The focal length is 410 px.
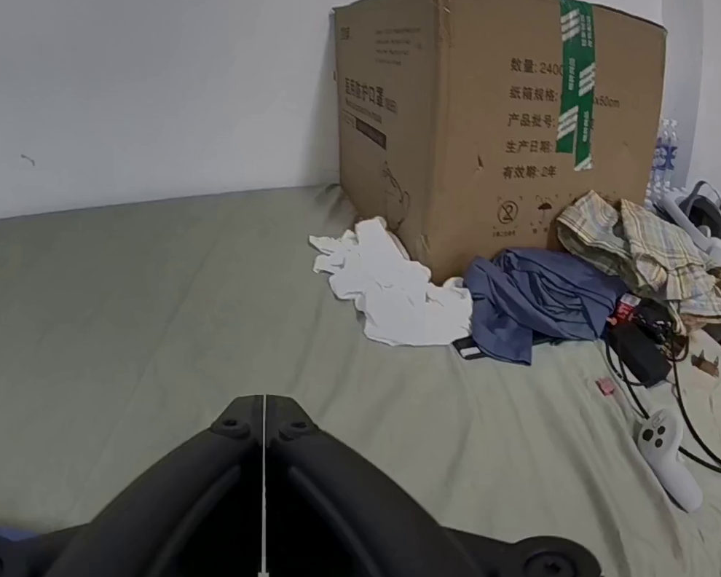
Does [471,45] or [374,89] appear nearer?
[471,45]

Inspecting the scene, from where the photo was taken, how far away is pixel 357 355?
22.21 inches

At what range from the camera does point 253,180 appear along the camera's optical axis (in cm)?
112.2

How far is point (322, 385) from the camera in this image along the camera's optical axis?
51.4cm

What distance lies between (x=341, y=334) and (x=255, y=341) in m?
0.125

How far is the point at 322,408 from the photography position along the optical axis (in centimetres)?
48.0

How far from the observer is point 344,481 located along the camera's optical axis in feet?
0.249

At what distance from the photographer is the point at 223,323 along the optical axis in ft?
1.978

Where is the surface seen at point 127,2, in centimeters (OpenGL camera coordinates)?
(-56.2, 72.7, -75.7)

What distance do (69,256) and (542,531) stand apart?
952 millimetres

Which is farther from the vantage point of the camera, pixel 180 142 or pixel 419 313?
pixel 180 142

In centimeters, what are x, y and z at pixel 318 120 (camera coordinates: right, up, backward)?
(-10.5, 46.6, -108.8)

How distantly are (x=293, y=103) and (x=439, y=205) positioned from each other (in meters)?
0.638

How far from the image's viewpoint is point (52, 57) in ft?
2.487

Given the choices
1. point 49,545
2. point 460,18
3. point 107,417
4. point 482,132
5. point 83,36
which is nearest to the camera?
point 49,545

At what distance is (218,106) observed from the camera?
0.984 metres

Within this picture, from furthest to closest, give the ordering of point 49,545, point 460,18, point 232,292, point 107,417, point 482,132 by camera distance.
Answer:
point 232,292 > point 482,132 > point 460,18 > point 107,417 > point 49,545

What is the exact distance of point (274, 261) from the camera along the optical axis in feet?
2.538

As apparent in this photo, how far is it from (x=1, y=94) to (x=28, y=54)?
0.490 ft

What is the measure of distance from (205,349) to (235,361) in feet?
0.174

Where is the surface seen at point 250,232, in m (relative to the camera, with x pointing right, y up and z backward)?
(-0.238, 0.122, -0.873)

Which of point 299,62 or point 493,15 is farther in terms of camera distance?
point 299,62

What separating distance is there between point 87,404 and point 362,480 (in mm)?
501
